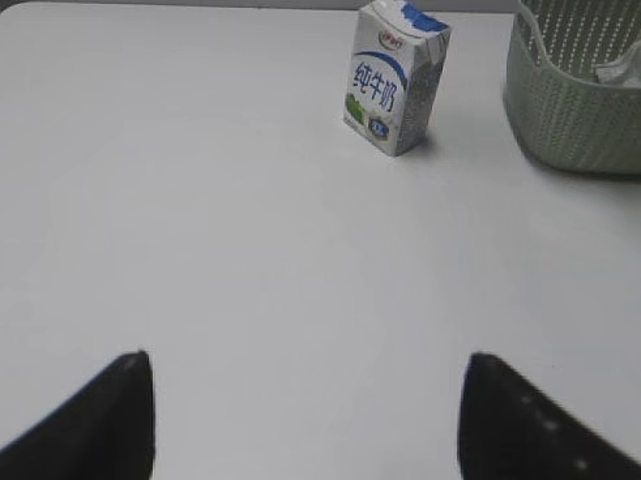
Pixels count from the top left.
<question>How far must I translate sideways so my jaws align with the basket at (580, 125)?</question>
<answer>8.1 inches to the right</answer>
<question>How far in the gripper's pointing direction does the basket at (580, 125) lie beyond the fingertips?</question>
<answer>14.6 inches</answer>
